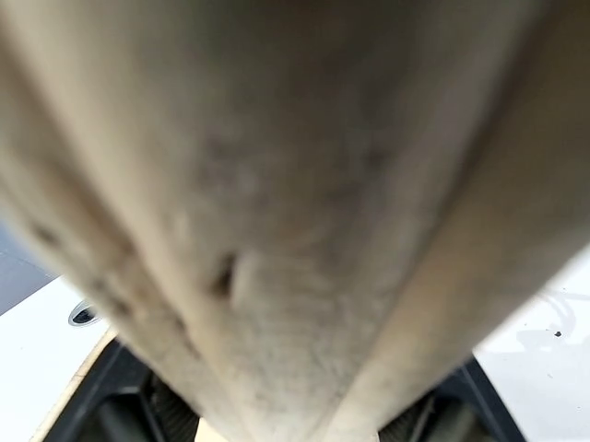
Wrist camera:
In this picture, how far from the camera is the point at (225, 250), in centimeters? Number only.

3.3

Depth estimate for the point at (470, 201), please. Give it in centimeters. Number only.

3.1

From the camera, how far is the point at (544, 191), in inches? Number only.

1.2

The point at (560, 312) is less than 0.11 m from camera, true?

No.

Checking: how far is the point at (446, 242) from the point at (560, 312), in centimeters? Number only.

28.2

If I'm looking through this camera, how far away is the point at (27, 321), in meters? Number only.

0.329

